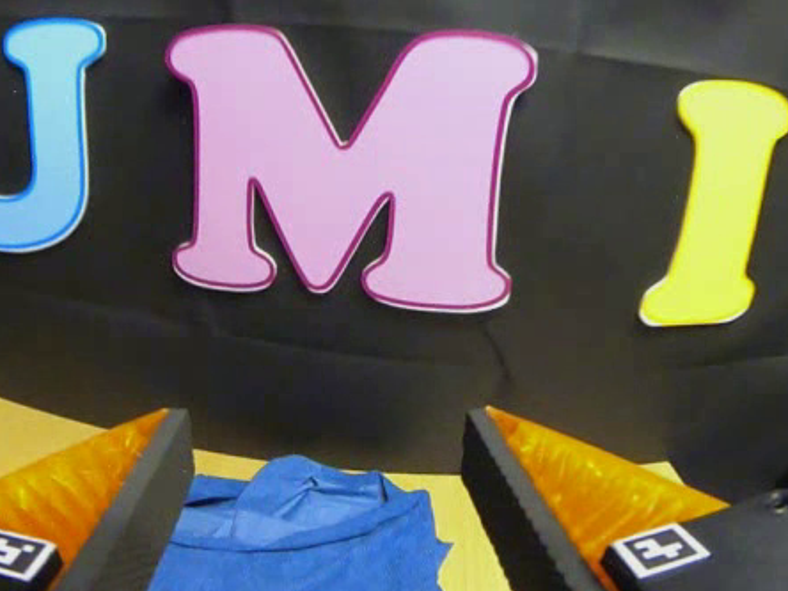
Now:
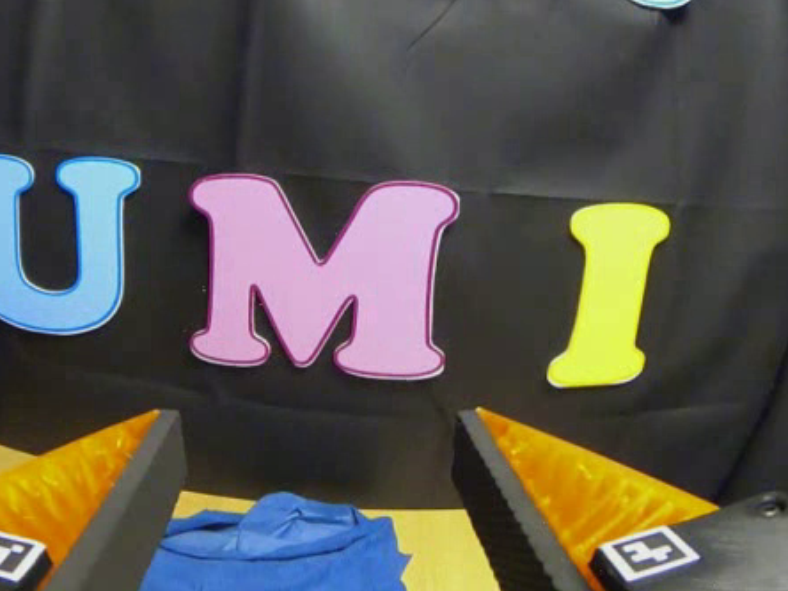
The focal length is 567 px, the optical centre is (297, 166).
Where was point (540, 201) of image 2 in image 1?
[639, 70]
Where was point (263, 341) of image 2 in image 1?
[267, 257]
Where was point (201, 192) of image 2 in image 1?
[182, 52]
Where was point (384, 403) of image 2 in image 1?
[428, 344]
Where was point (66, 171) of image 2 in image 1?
[15, 40]
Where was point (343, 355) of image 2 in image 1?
[374, 277]
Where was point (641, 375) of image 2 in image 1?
[748, 312]
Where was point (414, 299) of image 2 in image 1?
[473, 197]
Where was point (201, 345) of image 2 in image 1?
[187, 262]
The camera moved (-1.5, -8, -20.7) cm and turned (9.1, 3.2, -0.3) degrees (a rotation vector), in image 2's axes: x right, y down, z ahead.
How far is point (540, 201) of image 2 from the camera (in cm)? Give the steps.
Same point in image 1: (639, 70)
Lens distortion: too large to triangulate
Depth ≈ 73.0 cm
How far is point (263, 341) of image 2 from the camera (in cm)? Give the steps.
Same point in image 1: (267, 257)
Lens distortion: too large to triangulate
Depth ≈ 77.1 cm
